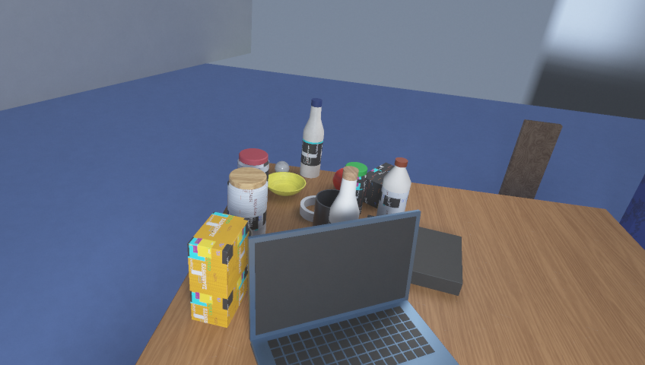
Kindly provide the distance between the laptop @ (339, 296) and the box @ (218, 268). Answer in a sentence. I get 21.9 cm.
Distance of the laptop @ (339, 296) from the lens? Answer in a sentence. Its depth is about 75.1 cm.
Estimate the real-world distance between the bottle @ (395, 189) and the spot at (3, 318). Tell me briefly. Roughly 165.1 cm.
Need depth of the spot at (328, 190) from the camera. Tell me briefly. Somewhere near 99.4 cm.
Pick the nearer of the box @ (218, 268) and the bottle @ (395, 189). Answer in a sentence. That's the box.
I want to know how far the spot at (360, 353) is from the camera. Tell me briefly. Roughly 70.4 cm.
